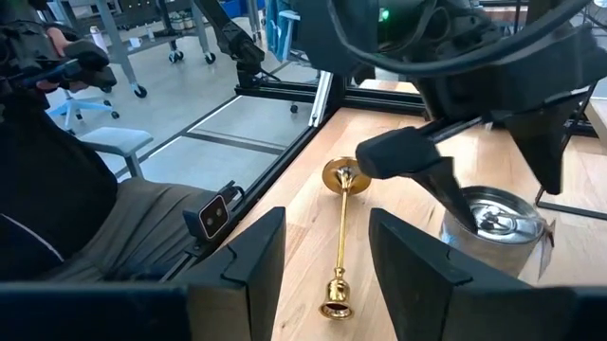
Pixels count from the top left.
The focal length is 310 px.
In three-dimensional space, how far apart are pixel 236,298 and pixel 537,74, in metres? Return JSON.

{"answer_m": 0.21}

Which is more close to camera, pixel 121,96 or pixel 175,123? Return JSON.

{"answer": "pixel 175,123"}

Depth of pixel 537,74 from the viewer, in metres? Return JSON.

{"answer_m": 0.18}

Pixel 120,40 or pixel 67,115: which one is farther away from the camera? Return JSON.

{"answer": "pixel 120,40"}

Report the depth value at pixel 236,298. I need it in metres. Return JSON.

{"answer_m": 0.05}

Compute the depth of pixel 387,205 in camera coordinates. I need it in metres. Return JSON.

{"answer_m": 0.42}

Not the pixel distance, the real one: how far is pixel 175,123 from pixel 121,96, in metres? Return JSON.

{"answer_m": 1.11}

